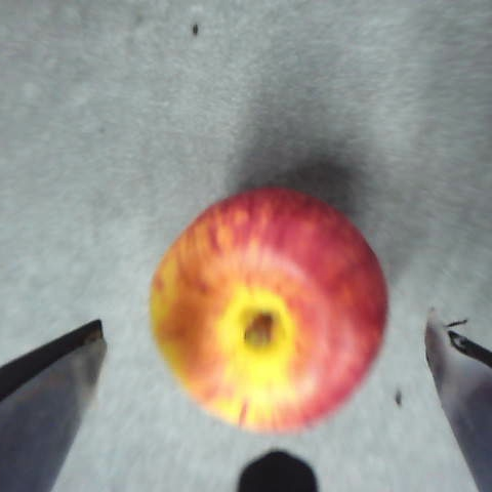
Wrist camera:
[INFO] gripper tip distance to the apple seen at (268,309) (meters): 0.011
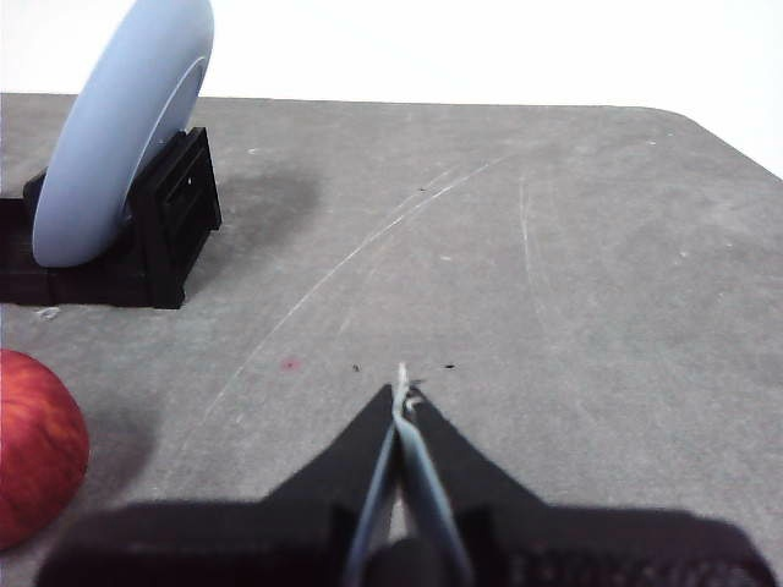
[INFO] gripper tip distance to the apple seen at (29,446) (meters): 0.146
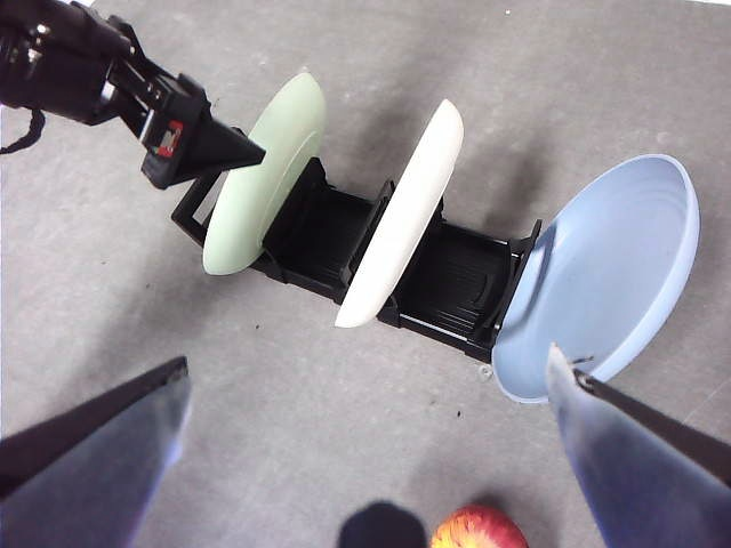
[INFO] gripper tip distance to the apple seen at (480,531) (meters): 0.272
